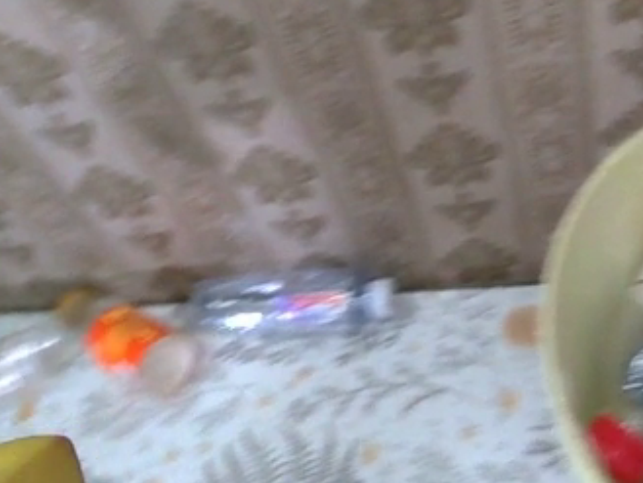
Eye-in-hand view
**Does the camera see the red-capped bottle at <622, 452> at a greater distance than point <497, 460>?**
No.

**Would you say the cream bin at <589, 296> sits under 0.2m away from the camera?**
No.

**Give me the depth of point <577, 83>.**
0.487m, roughly.

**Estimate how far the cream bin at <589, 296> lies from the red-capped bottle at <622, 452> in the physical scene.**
approx 0.073m

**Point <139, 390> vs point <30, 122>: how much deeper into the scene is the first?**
Point <139, 390> is 0.133m farther back.

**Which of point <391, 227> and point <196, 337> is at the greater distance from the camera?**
point <196, 337>

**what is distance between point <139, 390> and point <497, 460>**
0.330m or so.

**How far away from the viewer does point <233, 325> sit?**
0.710m, roughly.

